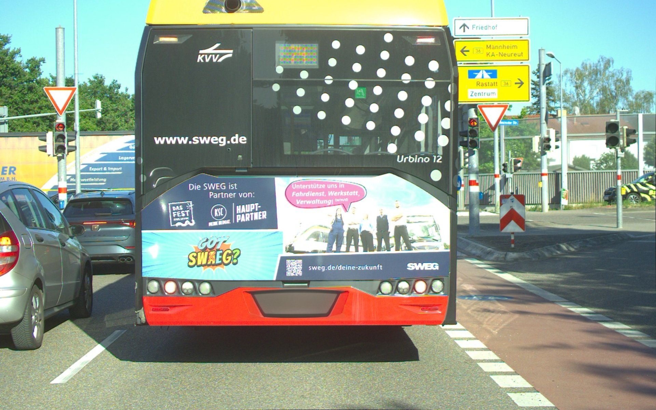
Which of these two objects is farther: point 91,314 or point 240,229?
point 91,314

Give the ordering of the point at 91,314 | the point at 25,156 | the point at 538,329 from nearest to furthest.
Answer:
the point at 538,329 → the point at 91,314 → the point at 25,156

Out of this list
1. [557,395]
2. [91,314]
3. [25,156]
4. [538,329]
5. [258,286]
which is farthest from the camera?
[25,156]

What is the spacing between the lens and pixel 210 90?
9.02 metres

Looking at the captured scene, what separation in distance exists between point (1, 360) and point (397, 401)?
3985mm

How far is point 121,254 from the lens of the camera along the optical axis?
63.6 feet

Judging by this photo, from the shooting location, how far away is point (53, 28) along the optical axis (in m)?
29.5

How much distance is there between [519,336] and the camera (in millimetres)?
11702

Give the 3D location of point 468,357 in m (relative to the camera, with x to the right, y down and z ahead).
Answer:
(1.25, 1.37, 10.29)

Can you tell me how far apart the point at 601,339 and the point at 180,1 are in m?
5.41

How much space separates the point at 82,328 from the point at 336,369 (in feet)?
13.1

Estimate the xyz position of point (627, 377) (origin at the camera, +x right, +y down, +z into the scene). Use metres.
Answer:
(2.40, 1.39, 9.30)

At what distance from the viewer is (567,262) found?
2219 centimetres

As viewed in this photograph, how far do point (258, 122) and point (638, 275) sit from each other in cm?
1191

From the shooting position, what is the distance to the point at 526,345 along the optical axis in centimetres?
1115

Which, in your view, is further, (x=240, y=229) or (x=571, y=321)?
(x=571, y=321)

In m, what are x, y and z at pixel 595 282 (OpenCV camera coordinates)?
(4.19, 1.25, 18.18)

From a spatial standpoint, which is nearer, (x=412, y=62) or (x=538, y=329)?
(x=412, y=62)

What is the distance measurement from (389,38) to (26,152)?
144ft

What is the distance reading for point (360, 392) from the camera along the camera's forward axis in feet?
28.3

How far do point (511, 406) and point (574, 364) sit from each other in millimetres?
2057

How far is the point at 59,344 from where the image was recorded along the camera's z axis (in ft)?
37.6

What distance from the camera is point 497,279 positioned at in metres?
18.4
